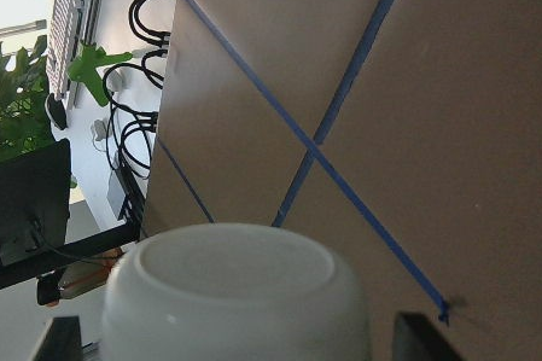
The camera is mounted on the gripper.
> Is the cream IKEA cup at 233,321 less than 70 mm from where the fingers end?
Yes
